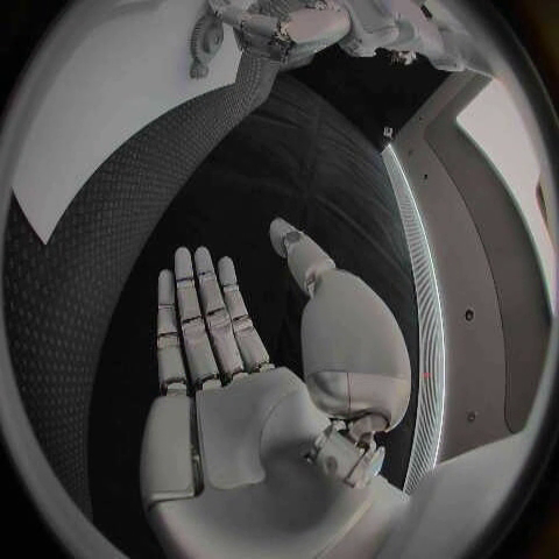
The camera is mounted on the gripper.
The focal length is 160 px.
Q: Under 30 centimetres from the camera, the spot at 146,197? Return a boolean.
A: true
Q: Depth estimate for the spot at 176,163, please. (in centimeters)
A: Maybe 20.5 centimetres.
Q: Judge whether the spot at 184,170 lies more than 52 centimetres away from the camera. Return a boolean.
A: false
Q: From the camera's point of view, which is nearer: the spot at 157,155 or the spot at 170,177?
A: The spot at 157,155 is nearer.
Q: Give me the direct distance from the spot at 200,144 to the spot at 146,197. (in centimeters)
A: Around 15.2 centimetres, point to point.
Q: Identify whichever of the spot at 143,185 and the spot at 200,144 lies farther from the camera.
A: It's the spot at 200,144.
